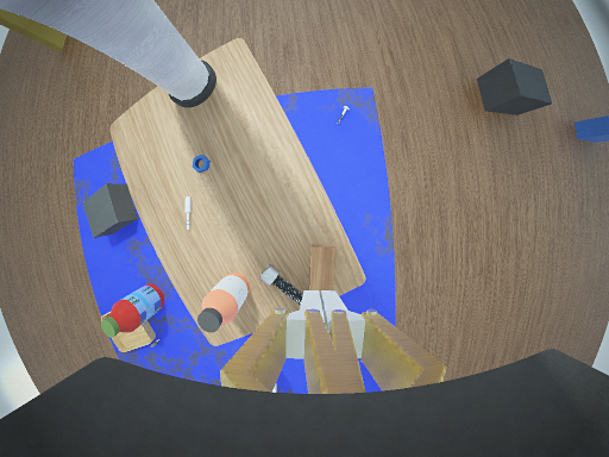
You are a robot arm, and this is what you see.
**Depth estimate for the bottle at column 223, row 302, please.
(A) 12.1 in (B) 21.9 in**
A

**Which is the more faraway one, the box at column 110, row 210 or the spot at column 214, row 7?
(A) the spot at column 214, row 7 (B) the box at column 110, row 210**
A

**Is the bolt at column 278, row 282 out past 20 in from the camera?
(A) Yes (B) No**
B

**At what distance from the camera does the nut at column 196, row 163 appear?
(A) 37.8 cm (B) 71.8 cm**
A

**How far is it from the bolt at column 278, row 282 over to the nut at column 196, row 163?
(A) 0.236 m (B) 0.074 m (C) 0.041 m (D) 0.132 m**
A

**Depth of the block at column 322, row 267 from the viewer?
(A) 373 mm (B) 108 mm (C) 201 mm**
A

